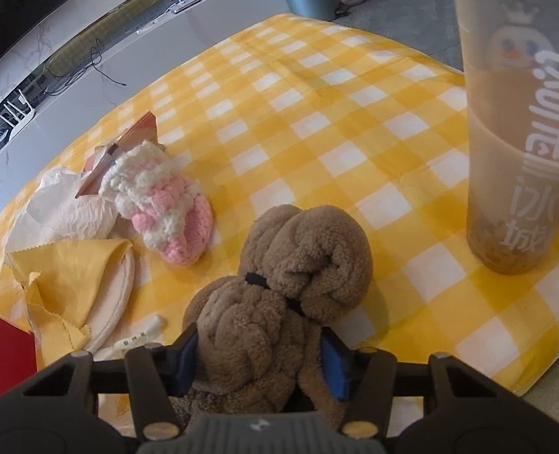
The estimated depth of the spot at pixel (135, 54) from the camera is one hundred thirty-one centimetres.
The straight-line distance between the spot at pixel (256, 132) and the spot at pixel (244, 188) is seven centimetres.
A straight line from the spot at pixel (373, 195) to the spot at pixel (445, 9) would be one hundred fifty-six centimetres long.
